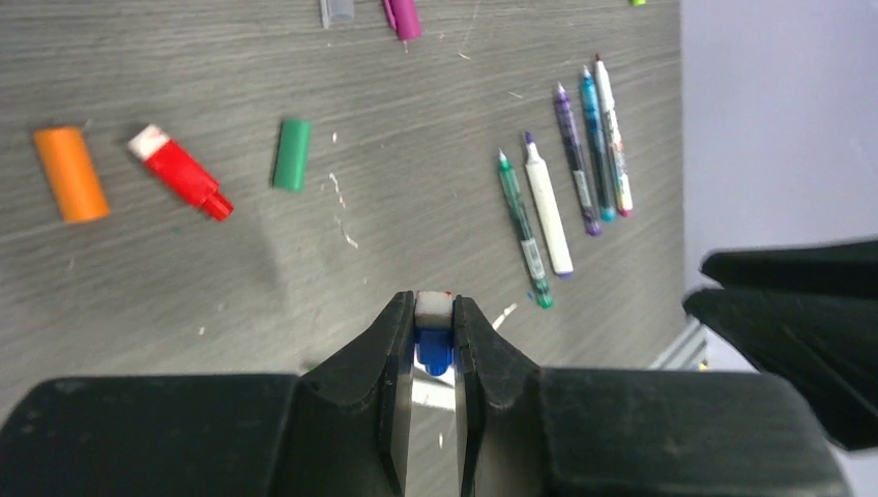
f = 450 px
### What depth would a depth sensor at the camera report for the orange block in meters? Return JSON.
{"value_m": 0.143}

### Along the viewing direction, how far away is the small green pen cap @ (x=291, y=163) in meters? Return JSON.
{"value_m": 0.193}

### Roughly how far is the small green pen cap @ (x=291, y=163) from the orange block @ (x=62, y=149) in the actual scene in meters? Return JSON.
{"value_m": 0.077}

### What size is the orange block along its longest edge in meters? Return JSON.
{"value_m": 0.031}

